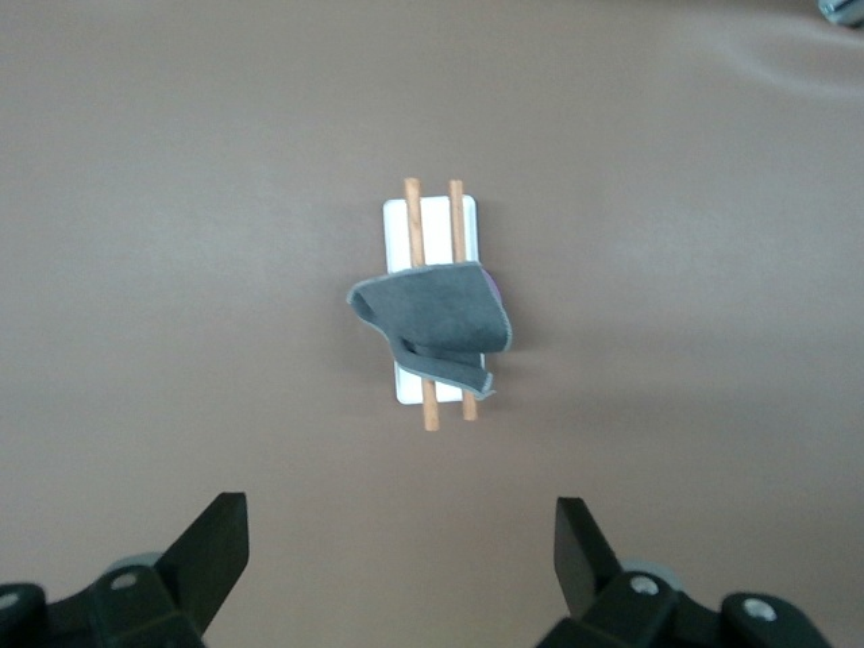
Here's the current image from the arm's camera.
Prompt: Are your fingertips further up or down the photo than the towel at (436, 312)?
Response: Down.

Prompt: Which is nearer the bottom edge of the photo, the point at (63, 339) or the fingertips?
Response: The fingertips.

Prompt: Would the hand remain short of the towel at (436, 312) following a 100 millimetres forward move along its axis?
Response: Yes.

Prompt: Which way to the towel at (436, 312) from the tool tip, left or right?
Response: Right.

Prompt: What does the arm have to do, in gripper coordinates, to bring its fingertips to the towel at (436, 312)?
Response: Right: 10 millimetres; up: 49 millimetres; forward: 339 millimetres.

